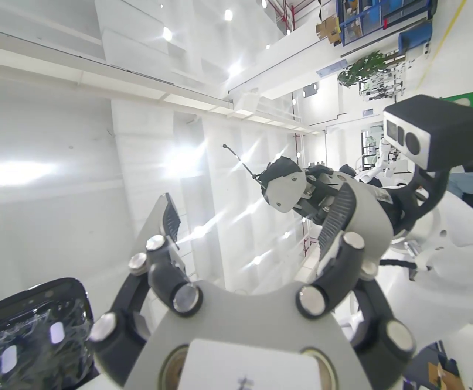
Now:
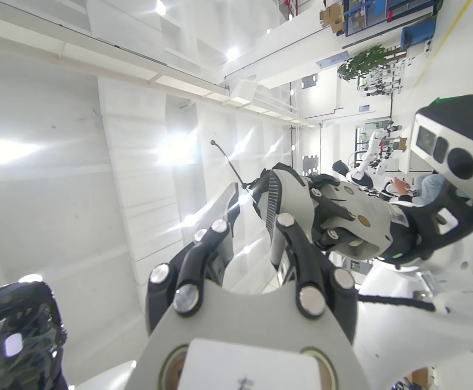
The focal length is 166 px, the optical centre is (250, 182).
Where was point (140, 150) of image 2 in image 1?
[151, 164]
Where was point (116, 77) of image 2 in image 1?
[128, 99]
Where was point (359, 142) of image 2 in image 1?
[365, 145]
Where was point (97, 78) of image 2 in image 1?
[110, 101]
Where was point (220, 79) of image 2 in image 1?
[223, 94]
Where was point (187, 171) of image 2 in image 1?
[195, 182]
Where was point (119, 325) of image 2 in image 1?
hidden
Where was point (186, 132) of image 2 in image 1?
[193, 145]
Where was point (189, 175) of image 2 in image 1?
[196, 187]
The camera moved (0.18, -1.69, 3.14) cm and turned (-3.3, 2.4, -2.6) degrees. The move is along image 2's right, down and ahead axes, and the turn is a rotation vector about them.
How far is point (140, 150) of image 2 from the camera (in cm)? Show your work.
Same point in image 1: (151, 164)
Lens distortion: small
Without the rotation = (151, 164) rotated by (3.3, -2.4, 2.6) degrees = (142, 149)
Parallax in x = 142 - 140 = 2 px, too small to triangulate
Depth by eye ≈ 445.1 cm
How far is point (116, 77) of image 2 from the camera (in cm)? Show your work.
Same point in image 1: (128, 99)
Lens distortion: small
Without the rotation = (128, 99) rotated by (3.3, -2.4, 2.6) degrees = (117, 78)
Parallax in x = 117 - 116 = 1 px, too small to triangulate
Depth by eye ≈ 389.9 cm
